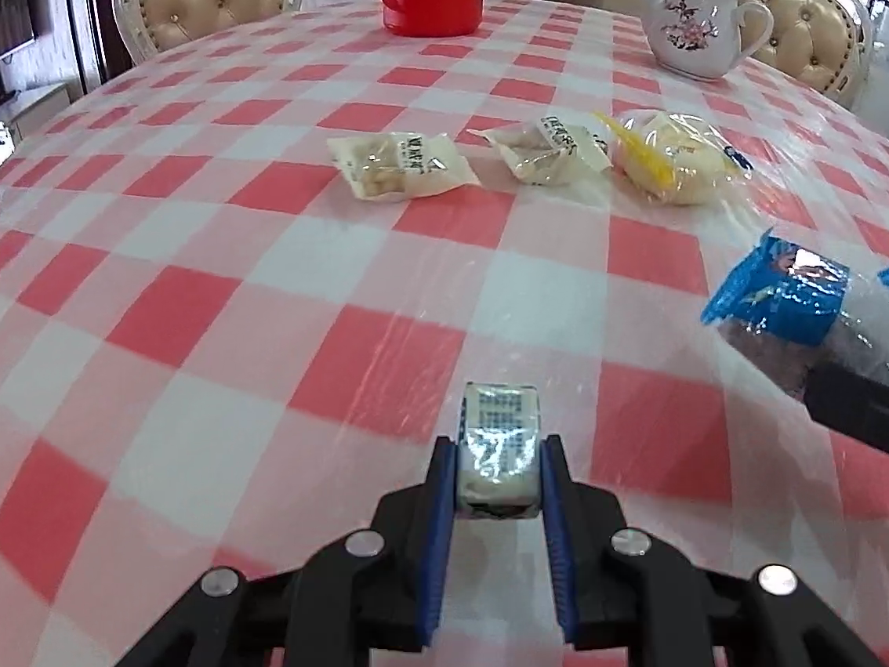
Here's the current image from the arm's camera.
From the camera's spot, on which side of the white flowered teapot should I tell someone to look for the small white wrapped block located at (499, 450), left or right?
left
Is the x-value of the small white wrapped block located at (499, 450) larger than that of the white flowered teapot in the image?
no
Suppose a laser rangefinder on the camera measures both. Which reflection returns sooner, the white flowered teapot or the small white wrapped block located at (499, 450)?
the small white wrapped block
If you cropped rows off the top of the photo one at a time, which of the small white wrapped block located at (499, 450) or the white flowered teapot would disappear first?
the white flowered teapot
